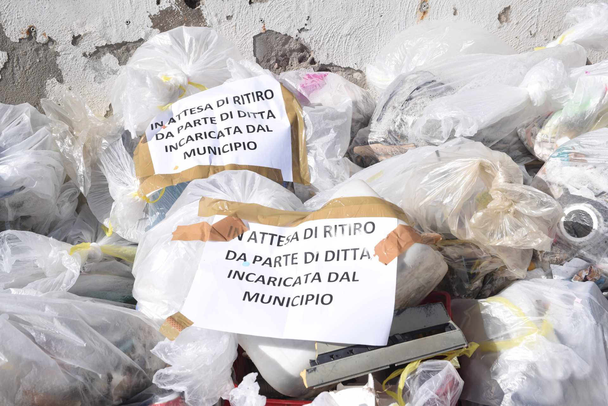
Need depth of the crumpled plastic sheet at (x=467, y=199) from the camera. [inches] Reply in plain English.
Relative to the camera, the crumpled plastic sheet at (x=467, y=199) sits at a depth of 39.5 in.
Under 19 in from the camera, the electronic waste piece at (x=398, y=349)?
No.
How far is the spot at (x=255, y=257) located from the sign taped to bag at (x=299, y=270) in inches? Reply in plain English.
As the crow flies, the spot at (x=255, y=257) to the sign taped to bag at (x=299, y=270) is 2.7 in.
